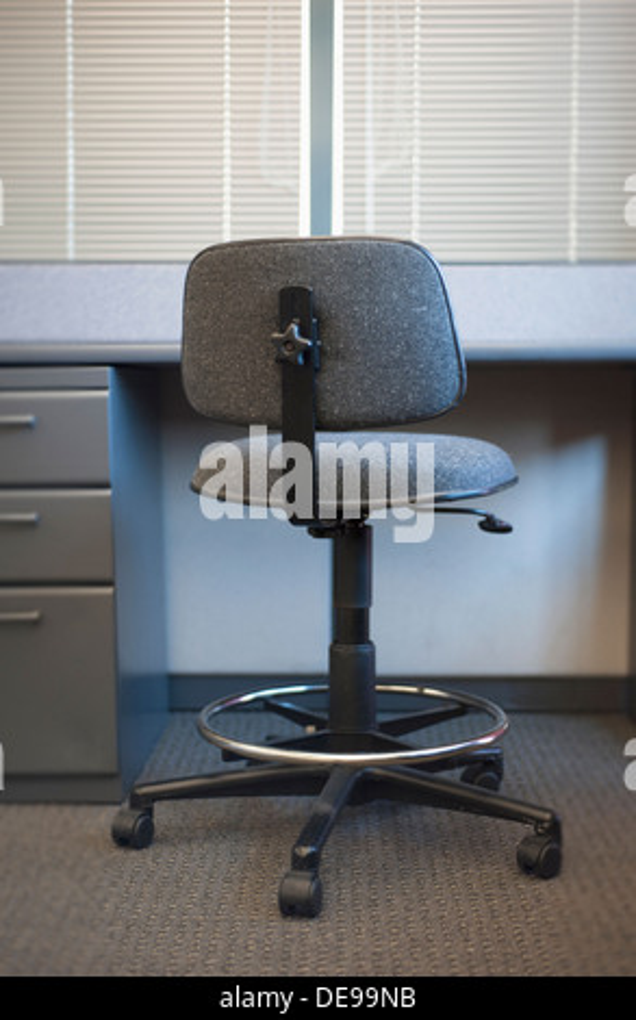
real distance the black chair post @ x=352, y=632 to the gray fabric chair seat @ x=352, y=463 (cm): 35.8
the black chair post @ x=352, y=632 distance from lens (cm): 267.0
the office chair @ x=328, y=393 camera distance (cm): 239.8
